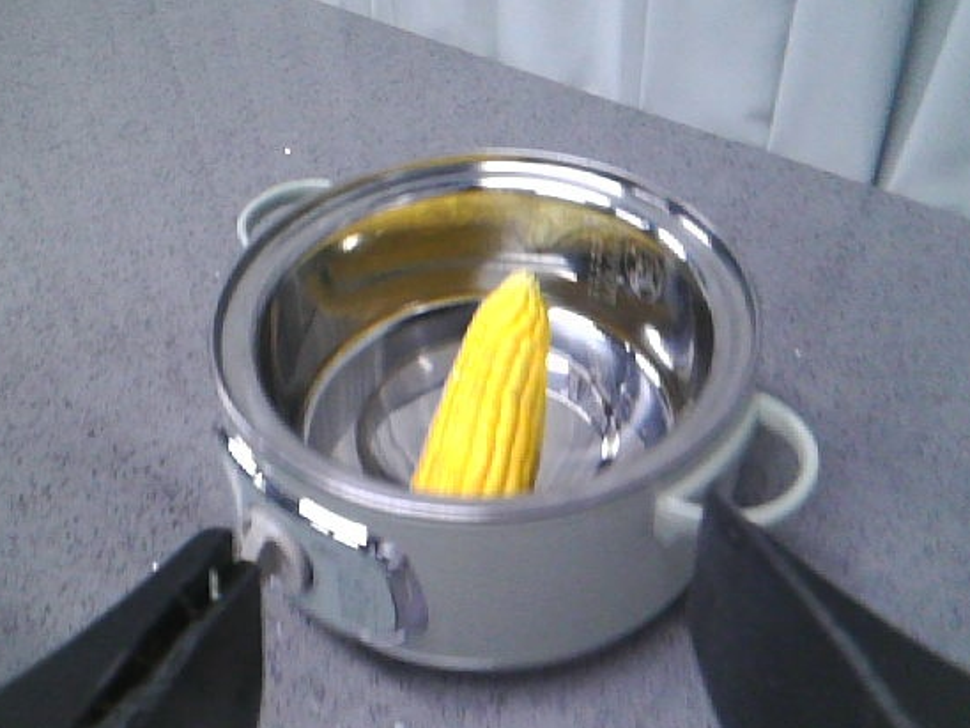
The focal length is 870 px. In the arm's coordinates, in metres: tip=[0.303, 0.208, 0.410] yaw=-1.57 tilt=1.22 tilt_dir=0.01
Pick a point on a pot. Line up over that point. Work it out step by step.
Pot: pixel (358, 282)
Where the gripper would land: below the picture
Error right in the picture ~ -0.063 m
Error up in the picture ~ 0.306 m
Picture right, in the arm's axes = (cos(yaw), sin(yaw)) = (cos(-1.57), sin(-1.57)) = (0.001, -1.000)
Picture up, in the arm's axes = (-sin(yaw), cos(yaw)) = (1.000, 0.001)
Move = error right * picture right + error up * picture up = -0.063 * (0.001, -1.000) + 0.306 * (1.000, 0.001) = (0.306, 0.063) m
Goal = tip + move = (0.303, 0.208) + (0.306, 0.063) = (0.609, 0.271) m
Distance to move = sqrt(0.306**2 + 0.063**2) = 0.312 m
Lined up to begin with (within 0.02 m)? 0.312 >= 0.02, so no
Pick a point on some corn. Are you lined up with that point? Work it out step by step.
Corn: pixel (487, 427)
Where the gripper would land: below the picture
Error right in the picture ~ 0.002 m
Error up in the picture ~ 0.199 m
Picture right, in the arm's axes = (cos(yaw), sin(yaw)) = (cos(-1.57), sin(-1.57)) = (0.001, -1.000)
Picture up, in the arm's axes = (-sin(yaw), cos(yaw)) = (1.000, 0.001)
Move = error right * picture right + error up * picture up = 0.002 * (0.001, -1.000) + 0.199 * (1.000, 0.001) = (0.199, -0.002) m
Goal = tip + move = (0.303, 0.208) + (0.199, -0.002) = (0.502, 0.206) m
Distance to move = sqrt(0.199**2 + (-0.002)**2) = 0.199 m
Lined up (within 0.02 m)? 0.199 >= 0.02, so no
